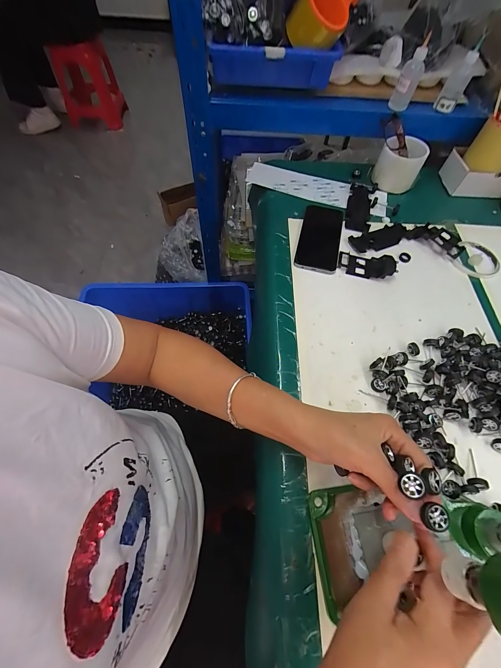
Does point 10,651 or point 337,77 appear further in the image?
point 337,77

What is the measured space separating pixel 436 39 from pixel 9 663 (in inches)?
37.98

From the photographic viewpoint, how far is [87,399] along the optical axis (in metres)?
0.236

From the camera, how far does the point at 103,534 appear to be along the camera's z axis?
0.707 ft

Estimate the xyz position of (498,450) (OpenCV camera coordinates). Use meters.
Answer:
(0.317, 0.148, 0.358)

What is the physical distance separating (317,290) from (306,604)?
1.297 feet

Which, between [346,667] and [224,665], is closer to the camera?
[346,667]

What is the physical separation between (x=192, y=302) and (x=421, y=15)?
3.038 ft

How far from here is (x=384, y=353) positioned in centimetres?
41.3

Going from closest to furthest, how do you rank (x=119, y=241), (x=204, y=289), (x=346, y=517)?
(x=346, y=517) < (x=204, y=289) < (x=119, y=241)

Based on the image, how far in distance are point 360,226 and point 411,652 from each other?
0.558 metres

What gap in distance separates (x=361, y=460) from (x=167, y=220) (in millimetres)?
1532

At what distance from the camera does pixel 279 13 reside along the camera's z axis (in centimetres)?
46.6

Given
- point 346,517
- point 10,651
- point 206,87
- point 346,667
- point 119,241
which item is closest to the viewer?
point 10,651

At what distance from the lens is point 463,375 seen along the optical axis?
396 mm

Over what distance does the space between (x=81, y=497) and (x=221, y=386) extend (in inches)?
6.24

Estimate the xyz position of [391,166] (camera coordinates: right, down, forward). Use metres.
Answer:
(0.279, -0.332, 0.553)

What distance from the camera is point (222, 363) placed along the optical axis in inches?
12.98

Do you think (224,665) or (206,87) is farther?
(206,87)

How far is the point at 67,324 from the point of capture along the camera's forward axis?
24.1 centimetres

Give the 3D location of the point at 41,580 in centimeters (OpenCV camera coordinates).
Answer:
(-12.7, 14.9, 17.0)

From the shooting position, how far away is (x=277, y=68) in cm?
49.9

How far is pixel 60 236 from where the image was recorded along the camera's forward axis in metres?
1.606
